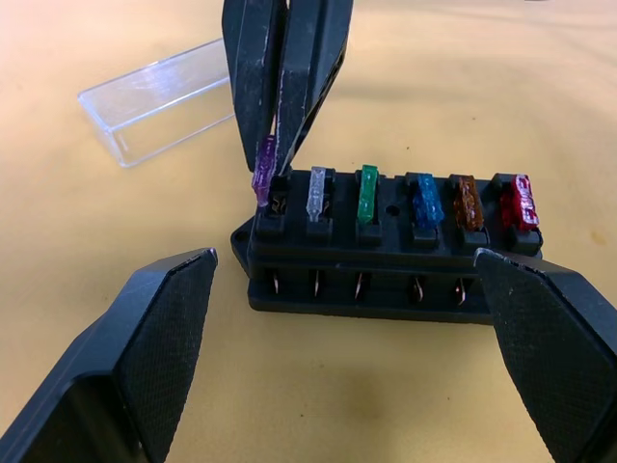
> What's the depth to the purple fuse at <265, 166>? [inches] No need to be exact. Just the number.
4
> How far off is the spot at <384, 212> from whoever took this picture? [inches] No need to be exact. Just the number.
5
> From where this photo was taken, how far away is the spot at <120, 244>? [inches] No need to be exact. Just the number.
6
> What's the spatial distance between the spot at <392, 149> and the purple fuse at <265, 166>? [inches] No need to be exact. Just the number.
4
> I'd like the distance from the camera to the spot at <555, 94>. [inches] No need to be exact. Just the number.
9
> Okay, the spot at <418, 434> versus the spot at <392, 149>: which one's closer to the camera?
spot at <418, 434>
